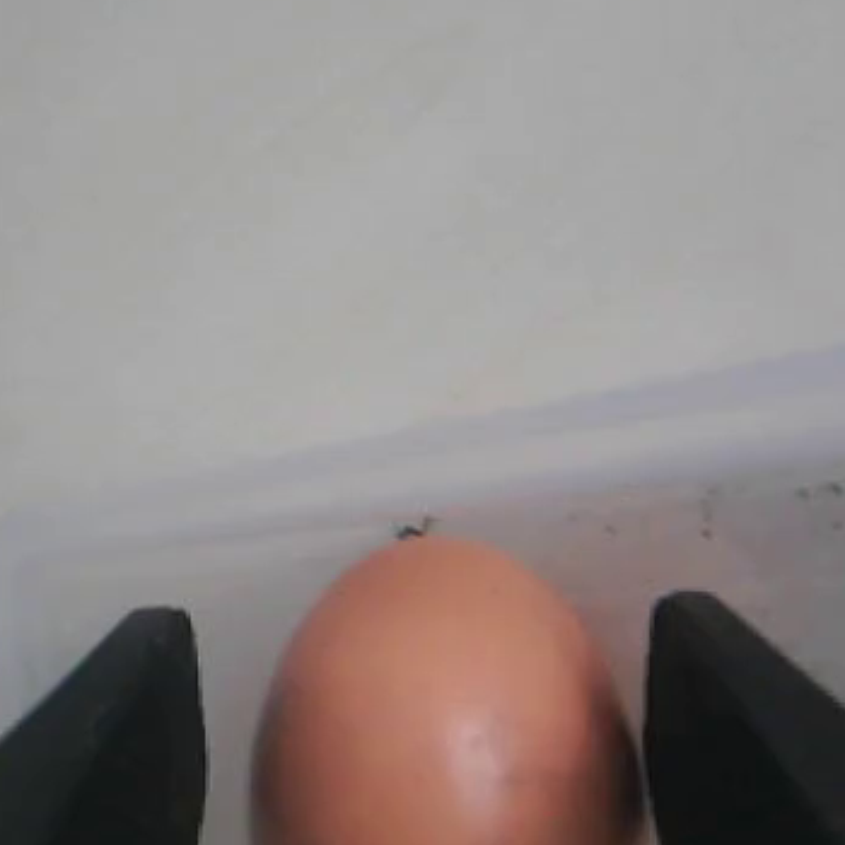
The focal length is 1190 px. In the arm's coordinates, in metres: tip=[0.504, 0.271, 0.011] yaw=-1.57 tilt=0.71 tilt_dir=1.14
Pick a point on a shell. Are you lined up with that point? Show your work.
Shell: at (443, 793)
Where the gripper would land, going straight down: (419, 692)
Gap right in the image: about 0.011 m
Gap up in the image: about -0.003 m
Image right, in the arm's axes = (cos(yaw), sin(yaw)) = (cos(-1.57), sin(-1.57)) = (0.001, -1.000)
Image up, in the arm's axes = (-sin(yaw), cos(yaw)) = (1.000, 0.001)
Move = gap right * image right + gap up * image up = 0.011 * (0.001, -1.000) + (-0.003) * (1.000, 0.001) = (-0.003, -0.011) m
New position = tip + move = (0.504, 0.271) + (-0.003, -0.011) = (0.501, 0.260) m
Distance to move = sqrt((-0.003)^2 + (-0.011)^2) = 0.011 m
Lined up (within 0.02 m)? 0.011 < 0.02, so yes
